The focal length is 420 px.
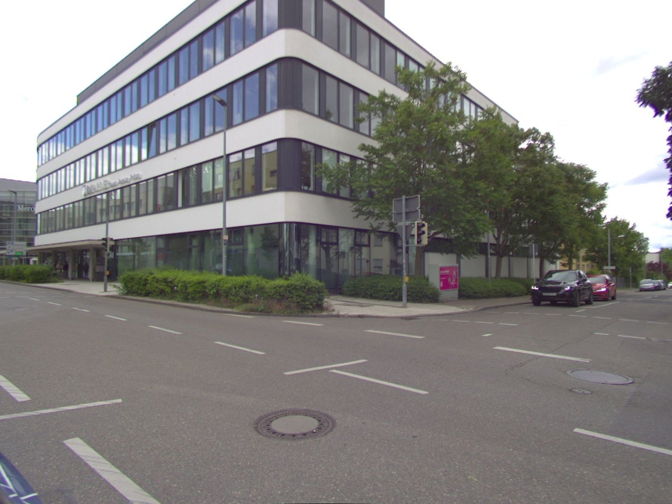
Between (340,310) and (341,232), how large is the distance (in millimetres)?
7321

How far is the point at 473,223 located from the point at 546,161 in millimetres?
12135

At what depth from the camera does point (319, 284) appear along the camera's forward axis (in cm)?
1445

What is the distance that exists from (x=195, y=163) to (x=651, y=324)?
2169 cm

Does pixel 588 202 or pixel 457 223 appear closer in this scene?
pixel 457 223

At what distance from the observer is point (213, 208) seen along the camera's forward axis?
2239 cm

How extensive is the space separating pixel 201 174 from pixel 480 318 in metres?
17.1

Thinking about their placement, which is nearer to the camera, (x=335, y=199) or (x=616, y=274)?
(x=335, y=199)

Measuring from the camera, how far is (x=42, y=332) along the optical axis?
8802 millimetres

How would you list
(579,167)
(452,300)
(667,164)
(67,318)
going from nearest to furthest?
(67,318)
(667,164)
(452,300)
(579,167)

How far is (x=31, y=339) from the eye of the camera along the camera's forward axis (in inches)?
314

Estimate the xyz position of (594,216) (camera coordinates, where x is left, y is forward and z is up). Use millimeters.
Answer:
(-25854, 42394, 3443)

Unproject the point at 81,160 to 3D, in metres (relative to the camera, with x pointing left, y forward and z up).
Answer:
(22.84, 37.10, 8.00)

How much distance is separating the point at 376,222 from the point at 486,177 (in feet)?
20.1

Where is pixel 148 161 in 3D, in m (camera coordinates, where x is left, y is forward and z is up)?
(12.53, 27.76, 5.91)

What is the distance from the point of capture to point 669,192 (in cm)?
1625

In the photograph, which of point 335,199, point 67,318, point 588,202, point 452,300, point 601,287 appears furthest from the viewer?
point 588,202

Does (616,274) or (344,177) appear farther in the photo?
(616,274)

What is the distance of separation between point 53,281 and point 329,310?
94.6 ft

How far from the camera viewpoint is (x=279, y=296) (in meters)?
14.0

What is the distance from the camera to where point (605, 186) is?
140 ft

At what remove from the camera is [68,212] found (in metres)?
38.5

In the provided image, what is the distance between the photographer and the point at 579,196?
33.6 m
